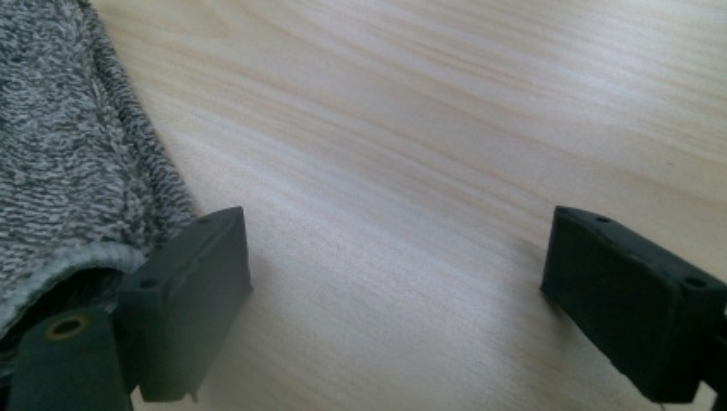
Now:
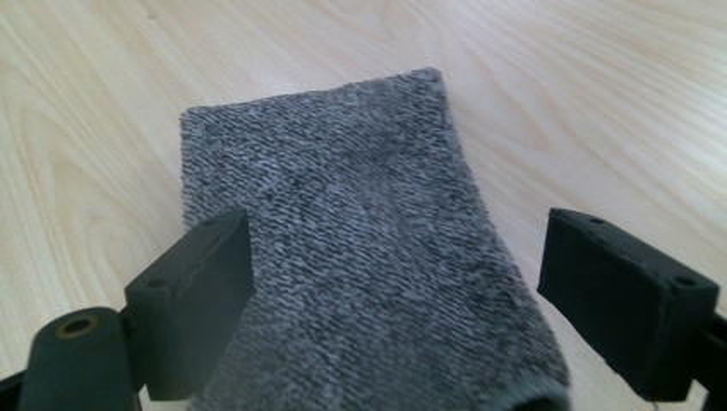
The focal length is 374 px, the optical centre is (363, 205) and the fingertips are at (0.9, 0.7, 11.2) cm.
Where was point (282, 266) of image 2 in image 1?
out of view
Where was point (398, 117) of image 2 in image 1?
[7, 20]
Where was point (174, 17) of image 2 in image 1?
out of view
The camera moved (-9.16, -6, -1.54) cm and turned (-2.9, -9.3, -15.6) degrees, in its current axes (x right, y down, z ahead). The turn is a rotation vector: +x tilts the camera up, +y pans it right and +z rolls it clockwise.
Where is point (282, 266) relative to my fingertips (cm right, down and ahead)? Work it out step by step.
Match in image 1: out of view, so can't triangulate
Estimated depth ~ 11.4 cm
Right of the camera = (x - centre x) * depth / focal length = (282 - 363) * 11.4 / 374 = -2.5 cm
Down from the camera = (y - centre y) * depth / focal length = (266 - 205) * 11.4 / 374 = 1.9 cm
Offset = (right, down, depth) - fingertips = (-2.5, 1.9, 11.4) - (0.9, 0.7, 11.2) = (-3.4, 1.2, 0.2) cm
Would closing now pinch that exact spot? maybe
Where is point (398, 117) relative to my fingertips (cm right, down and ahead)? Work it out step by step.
Match in image 1: (7, 20)
Lens distortion: small
Without the rotation = (7, 20) rotated by (2.9, 9.3, 15.6) degrees = (156, -55)
Disparity in x = 156 - 398 = -242 px
Pixels from centre = 156 - 363 = -207 px
Depth = (focal length * move right - pixels from centre * move ahead) / disparity = (374 * (-9.16) - (-207) * (-1.54)) / (-242) = (-3425.84 - 318.78) / (-242) = -3744.62 / (-242) = 15.5 cm
Right of the camera = (x - centre x) * depth / focal length = (398 - 363) * 15.5 / 374 = 1.5 cm
Down from the camera = (y - centre y) * depth / focal length = (117 - 205) * 15.5 / 374 = -3.6 cm
Offset = (right, down, depth) - fingertips = (1.5, -3.6, 15.5) - (0.9, 0.7, 11.2) = (0.6, -4.3, 4.3) cm
Would closing now pinch that exact spot? no
